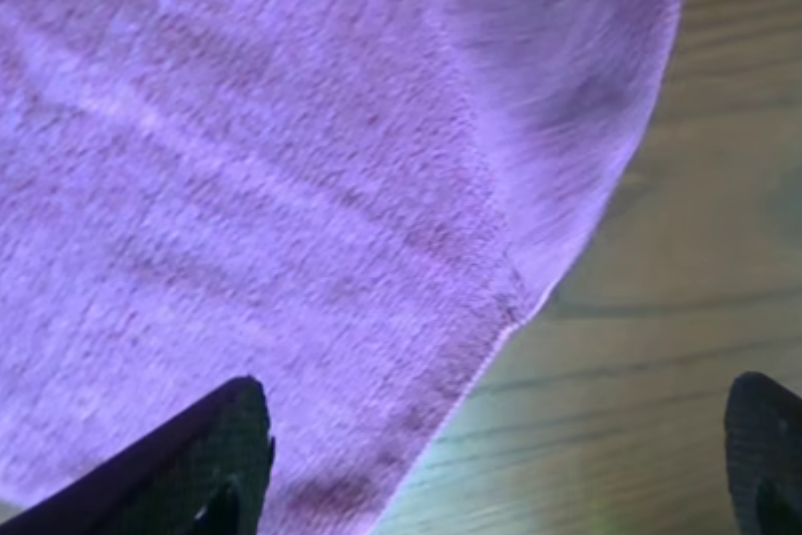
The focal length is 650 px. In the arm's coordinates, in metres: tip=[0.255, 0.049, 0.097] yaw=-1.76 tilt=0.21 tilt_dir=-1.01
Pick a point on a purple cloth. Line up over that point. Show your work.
Purple cloth: at (262, 58)
Spot straight below the gripper: (435, 198)
Gap right in the image ≈ -0.047 m
Gap up in the image ≈ 0.044 m
Image right, in the arm's axes = (cos(yaw), sin(yaw)) = (cos(-1.76), sin(-1.76)) = (-0.188, -0.982)
Image up, in the arm's axes = (-sin(yaw), cos(yaw)) = (0.982, -0.188)
Move = gap right × image right + gap up × image up = -0.047 × (-0.188, -0.982) + 0.044 × (0.982, -0.188) = (0.052, 0.038) m
Target = tip + move = (0.255, 0.049) + (0.052, 0.038) = (0.307, 0.087) m
Distance to move = √(0.052² + 0.038²) = 0.064 m
Already lined up (within 0.02 m)? 0.064 ≥ 0.02, so no
